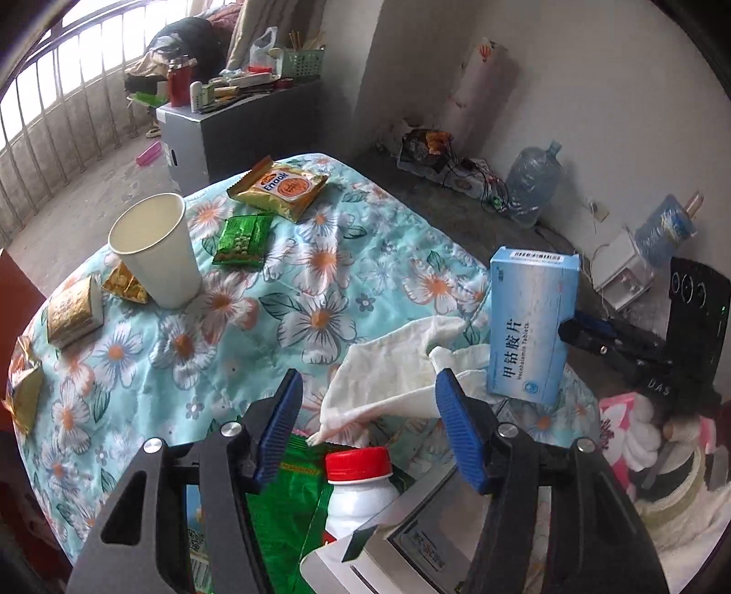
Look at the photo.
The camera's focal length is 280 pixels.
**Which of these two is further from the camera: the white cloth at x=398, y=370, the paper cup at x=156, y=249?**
white cloth

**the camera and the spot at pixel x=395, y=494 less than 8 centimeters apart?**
No

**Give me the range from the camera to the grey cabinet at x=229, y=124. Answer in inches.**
25.2

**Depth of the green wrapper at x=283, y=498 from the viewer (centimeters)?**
13.7

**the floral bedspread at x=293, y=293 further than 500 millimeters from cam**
No

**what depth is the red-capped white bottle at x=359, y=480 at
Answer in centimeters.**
13.4

